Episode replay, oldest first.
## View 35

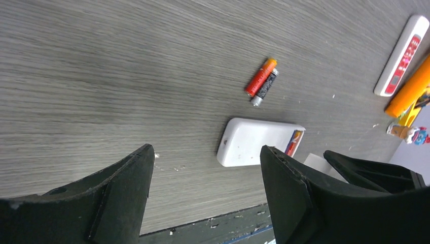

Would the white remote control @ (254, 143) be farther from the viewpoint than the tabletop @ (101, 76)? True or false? true
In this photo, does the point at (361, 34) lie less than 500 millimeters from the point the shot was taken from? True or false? true
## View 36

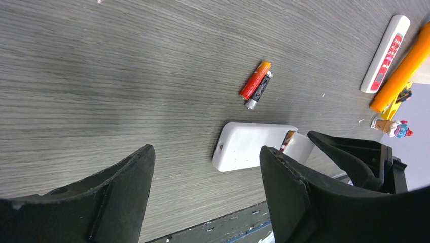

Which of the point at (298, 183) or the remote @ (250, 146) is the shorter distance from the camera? point at (298, 183)
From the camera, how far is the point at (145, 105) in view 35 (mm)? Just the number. 177
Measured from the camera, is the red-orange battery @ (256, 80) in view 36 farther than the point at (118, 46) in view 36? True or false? true
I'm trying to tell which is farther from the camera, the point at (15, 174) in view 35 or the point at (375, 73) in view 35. point at (375, 73) in view 35
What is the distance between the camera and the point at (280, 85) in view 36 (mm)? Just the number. 258
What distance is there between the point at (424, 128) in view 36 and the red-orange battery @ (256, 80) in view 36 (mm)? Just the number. 738
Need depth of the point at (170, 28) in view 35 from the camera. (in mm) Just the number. 162
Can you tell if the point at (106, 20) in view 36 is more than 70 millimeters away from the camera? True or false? true
